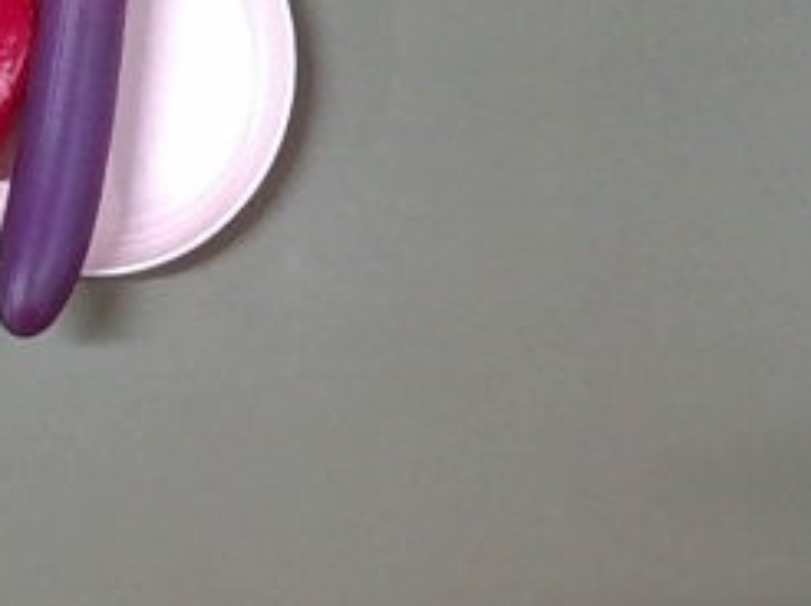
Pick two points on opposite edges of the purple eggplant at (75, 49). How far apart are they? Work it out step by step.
True span ≈ 3.9 cm
Opposite edges: (33, 43), (121, 57)
Span in pixels = √((121 - 33)² + (57 - 43)²) = 89 px
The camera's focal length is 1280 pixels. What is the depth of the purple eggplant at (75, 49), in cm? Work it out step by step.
Depth = focal length · true span / span in pixels = 1280 · 3.9 / 89 = 56.1 cm
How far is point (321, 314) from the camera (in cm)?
63.4
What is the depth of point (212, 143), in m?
0.62
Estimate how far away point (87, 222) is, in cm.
58.3
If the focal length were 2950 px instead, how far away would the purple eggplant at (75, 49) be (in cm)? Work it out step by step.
Depth = focal length · true span / span in pixels = 2950 · 3.9 / 89 = 129.3 cm
